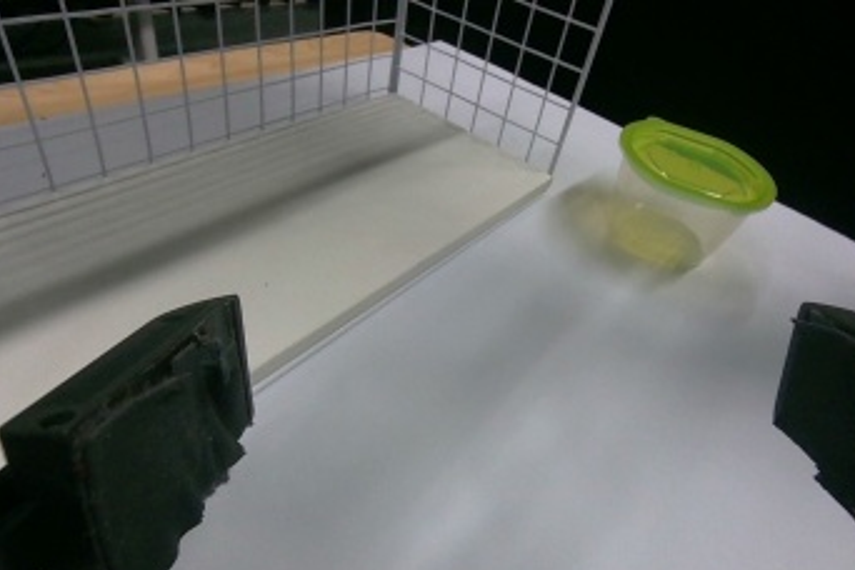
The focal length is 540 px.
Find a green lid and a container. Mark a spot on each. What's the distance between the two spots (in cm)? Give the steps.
Green lid: at (678, 156), depth ~ 36.2 cm
Container: at (696, 186), depth ~ 32.4 cm
Gap in the image plane ~ 2.9 cm
Depth gap = 36.2 - 32.4 = 3.8 cm
Distance = sqrt(gap in the image plane**2 + depth gap**2) = sqrt(2.9**2 + 3.8**2) = 4.8 cm
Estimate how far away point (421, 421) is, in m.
0.234
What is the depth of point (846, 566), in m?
0.224
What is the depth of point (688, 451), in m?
0.252
